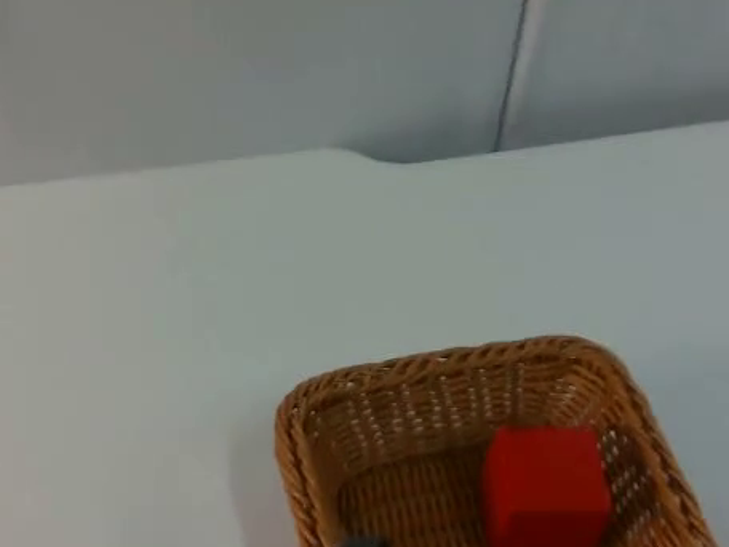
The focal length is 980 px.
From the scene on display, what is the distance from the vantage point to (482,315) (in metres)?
0.63

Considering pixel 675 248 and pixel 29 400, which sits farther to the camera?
pixel 675 248

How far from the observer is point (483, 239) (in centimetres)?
67.5

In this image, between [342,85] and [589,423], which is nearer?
[589,423]

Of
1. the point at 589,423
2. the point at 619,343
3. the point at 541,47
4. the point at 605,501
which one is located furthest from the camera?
the point at 541,47

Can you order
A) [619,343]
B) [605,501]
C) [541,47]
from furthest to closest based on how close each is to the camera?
[541,47], [619,343], [605,501]

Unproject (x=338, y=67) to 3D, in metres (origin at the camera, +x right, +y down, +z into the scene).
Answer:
(-0.018, -0.140, 0.681)

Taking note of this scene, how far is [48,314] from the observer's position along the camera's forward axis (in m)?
0.61

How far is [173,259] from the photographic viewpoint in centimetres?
64.6

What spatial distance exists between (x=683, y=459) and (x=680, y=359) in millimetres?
76

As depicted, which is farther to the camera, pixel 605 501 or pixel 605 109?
pixel 605 109

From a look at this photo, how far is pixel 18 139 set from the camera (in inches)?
25.92

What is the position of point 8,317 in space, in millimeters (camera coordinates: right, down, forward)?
(-217, 27, 604)

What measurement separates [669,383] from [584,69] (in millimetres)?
263

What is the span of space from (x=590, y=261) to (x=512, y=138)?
0.496 feet

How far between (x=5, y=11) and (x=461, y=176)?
319 millimetres

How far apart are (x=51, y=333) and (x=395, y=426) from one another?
224mm

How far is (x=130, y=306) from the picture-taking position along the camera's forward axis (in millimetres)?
616

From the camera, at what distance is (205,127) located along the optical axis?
2.265 feet

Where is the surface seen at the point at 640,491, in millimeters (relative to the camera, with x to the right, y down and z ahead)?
(138, 109, 486)

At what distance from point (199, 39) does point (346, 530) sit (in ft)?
1.07

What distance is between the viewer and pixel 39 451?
0.54m

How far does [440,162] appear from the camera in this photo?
730 mm
